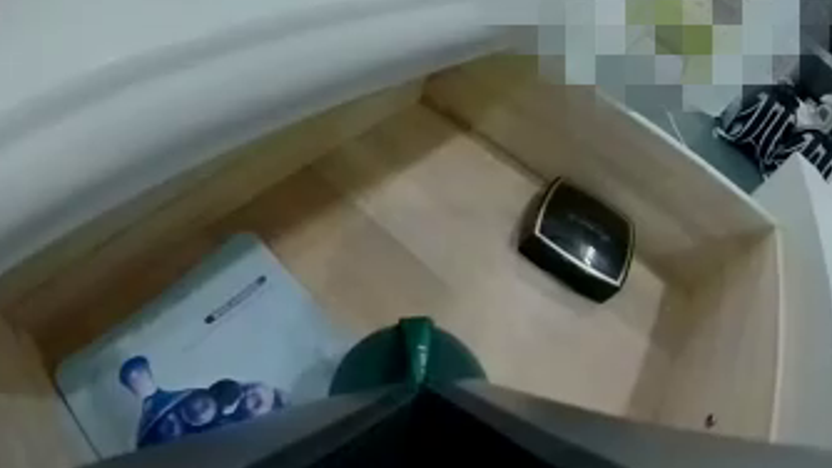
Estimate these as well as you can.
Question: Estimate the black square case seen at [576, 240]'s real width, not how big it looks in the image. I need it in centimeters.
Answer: Approx. 7.3 cm

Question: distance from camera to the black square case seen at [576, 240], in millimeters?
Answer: Approx. 214 mm

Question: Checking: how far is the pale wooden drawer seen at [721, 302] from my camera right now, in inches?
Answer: Approx. 7.4 in

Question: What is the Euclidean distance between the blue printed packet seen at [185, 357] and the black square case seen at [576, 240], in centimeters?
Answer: Approx. 21.3 cm

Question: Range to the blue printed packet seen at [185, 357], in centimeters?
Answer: Approx. 14.1 cm

